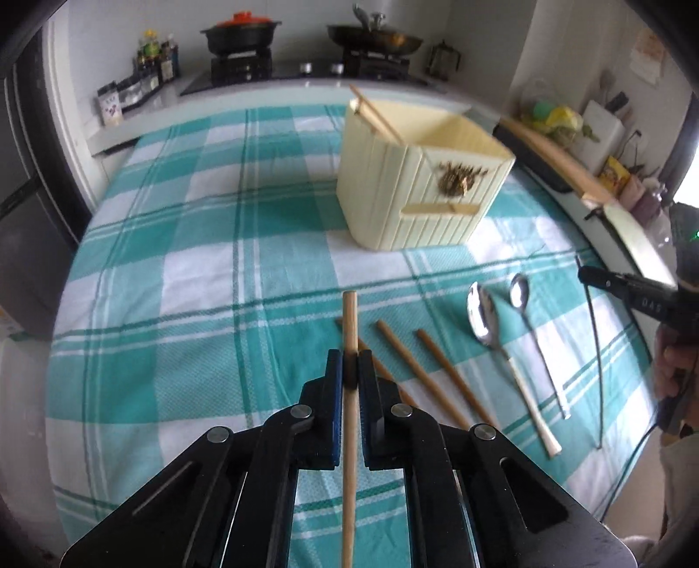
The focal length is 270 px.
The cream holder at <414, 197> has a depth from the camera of 22.9 cm.
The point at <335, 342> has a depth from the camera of 22.3 cm.
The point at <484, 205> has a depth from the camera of 25.9 cm.
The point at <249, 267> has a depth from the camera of 25.4 cm.
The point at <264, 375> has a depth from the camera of 19.8 cm.
